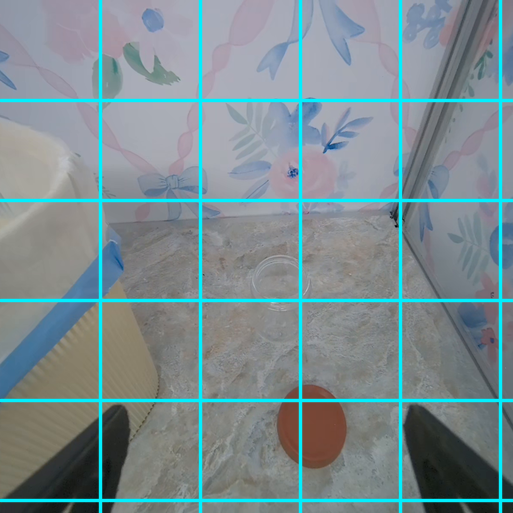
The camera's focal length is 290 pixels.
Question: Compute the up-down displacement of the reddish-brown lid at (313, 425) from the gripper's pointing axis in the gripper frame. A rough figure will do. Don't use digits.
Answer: Down twenty-four centimetres

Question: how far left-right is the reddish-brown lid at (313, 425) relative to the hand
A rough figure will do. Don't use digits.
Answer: Right five centimetres

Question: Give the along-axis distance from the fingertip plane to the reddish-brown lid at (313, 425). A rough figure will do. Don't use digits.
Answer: Sixteen centimetres

